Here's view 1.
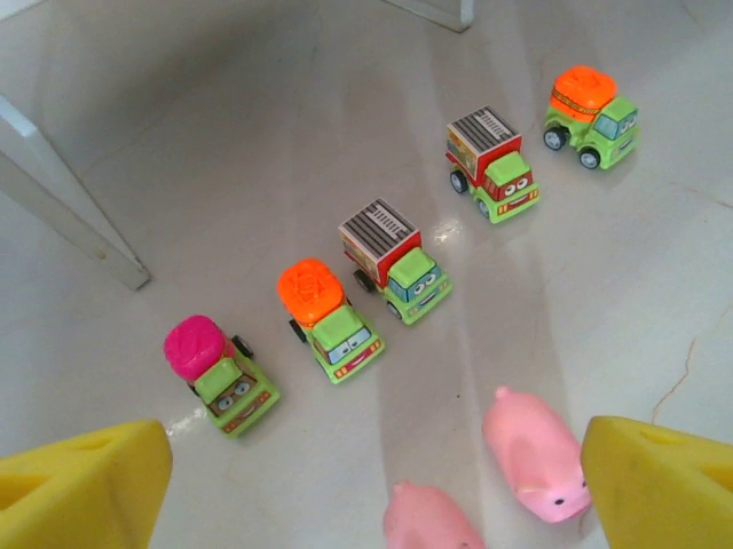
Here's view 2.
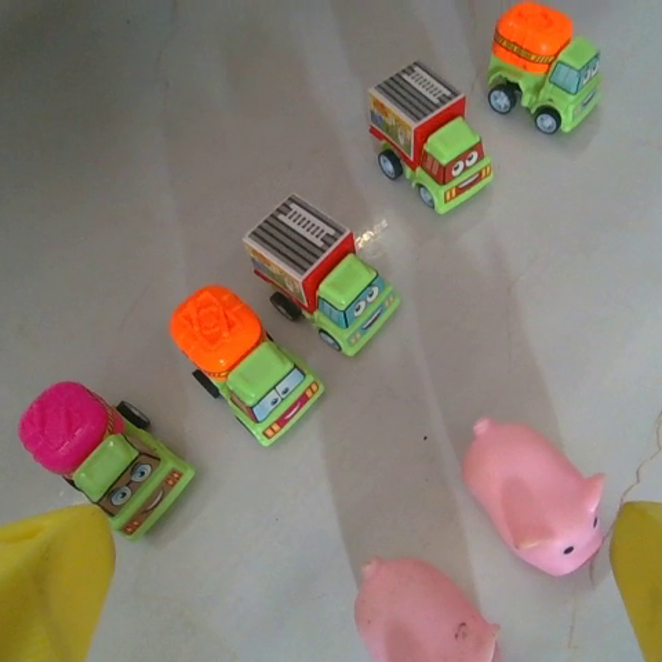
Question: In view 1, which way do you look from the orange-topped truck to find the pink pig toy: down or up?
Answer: down

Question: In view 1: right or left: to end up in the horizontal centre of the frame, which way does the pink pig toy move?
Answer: left

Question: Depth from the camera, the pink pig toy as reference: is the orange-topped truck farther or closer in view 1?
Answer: farther

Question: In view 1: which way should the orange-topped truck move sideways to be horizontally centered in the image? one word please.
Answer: left

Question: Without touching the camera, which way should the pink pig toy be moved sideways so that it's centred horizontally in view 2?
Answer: left

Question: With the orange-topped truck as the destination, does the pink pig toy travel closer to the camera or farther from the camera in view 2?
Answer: farther

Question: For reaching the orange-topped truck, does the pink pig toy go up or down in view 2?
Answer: up

